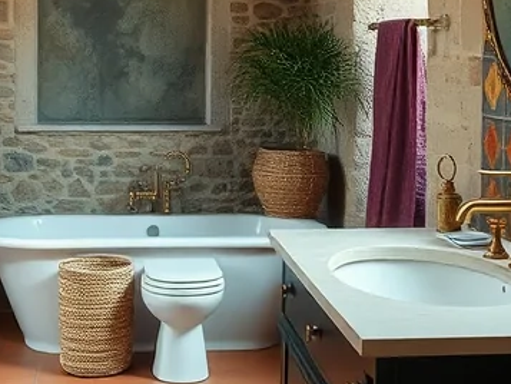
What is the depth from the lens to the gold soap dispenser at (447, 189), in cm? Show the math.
Edges: (448, 154), (448, 233)
Real span across the line of sight ≈ 21.2 cm
Span in pixels = 233 - 154 = 79 px
Focal length ≈ 970 px
Depth = focal length × real span / span in pixels = 970 × 21.2 / 79 = 260.3 cm
